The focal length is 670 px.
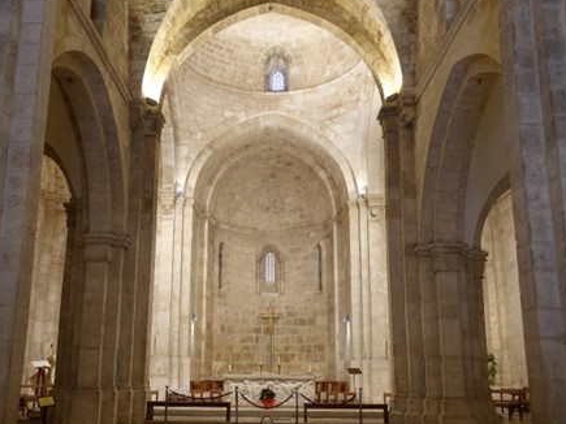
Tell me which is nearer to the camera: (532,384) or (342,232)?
(532,384)

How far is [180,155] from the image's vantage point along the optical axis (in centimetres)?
2559

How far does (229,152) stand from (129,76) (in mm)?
11706

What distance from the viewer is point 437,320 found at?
14396 mm

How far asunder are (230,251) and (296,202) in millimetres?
3698

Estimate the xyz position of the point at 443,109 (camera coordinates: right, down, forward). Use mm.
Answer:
(3256, -2083, 13720)

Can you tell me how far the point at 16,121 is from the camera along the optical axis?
27.1ft

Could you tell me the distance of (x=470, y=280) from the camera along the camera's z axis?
14.9m

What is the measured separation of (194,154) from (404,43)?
38.1 ft

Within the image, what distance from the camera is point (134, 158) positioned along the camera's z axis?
15.9 meters

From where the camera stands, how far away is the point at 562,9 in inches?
330

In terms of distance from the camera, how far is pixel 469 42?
38.7 feet

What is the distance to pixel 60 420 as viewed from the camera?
13192mm

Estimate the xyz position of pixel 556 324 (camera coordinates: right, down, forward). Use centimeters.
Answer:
(312, 128, 775)

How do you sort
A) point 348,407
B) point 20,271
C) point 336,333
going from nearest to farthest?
point 20,271 → point 348,407 → point 336,333

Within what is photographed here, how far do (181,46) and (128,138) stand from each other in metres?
3.32

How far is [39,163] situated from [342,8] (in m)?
11.4

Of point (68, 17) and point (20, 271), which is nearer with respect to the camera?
point (20, 271)

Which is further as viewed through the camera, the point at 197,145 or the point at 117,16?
the point at 197,145

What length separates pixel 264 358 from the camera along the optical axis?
93.2 feet

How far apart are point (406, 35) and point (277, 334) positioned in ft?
52.6

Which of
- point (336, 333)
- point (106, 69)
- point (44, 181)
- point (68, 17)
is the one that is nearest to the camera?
point (68, 17)

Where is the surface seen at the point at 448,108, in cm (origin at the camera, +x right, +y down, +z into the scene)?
(335, -210, 1368)
